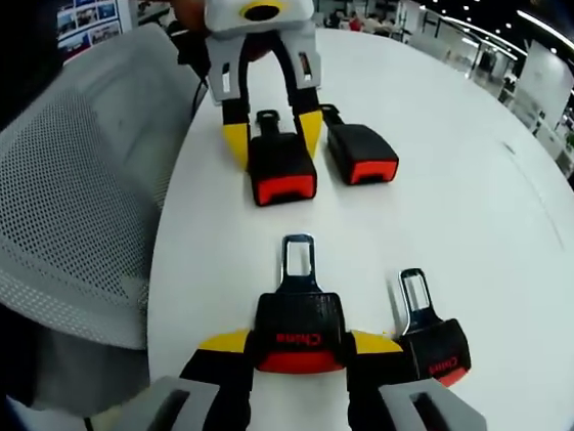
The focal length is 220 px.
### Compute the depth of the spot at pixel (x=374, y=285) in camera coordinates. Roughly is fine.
14cm

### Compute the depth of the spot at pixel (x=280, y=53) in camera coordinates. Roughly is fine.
16cm

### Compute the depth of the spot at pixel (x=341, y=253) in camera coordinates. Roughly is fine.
15cm

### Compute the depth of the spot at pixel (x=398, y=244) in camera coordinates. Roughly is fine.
16cm

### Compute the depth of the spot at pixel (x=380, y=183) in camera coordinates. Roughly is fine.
19cm

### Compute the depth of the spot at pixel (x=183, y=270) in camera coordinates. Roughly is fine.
15cm

